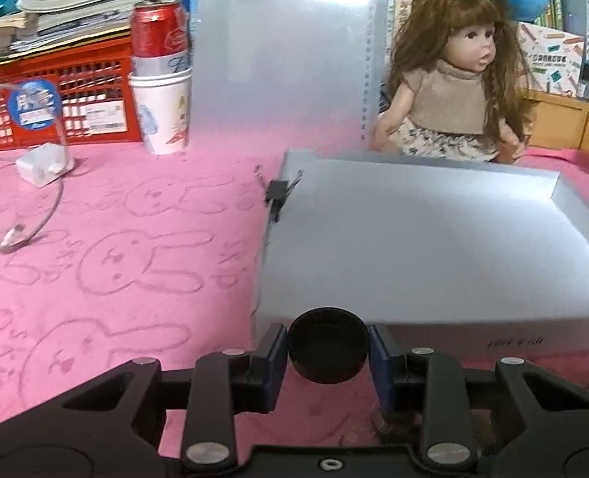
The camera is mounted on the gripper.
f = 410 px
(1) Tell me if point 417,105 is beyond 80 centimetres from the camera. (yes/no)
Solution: no
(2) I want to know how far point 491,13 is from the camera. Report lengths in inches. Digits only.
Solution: 14.2
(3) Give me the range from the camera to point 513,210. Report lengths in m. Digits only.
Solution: 0.363
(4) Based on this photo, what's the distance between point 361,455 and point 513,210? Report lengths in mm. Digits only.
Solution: 371
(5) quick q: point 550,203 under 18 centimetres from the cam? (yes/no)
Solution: no
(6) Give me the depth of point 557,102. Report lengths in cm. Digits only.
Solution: 47.9
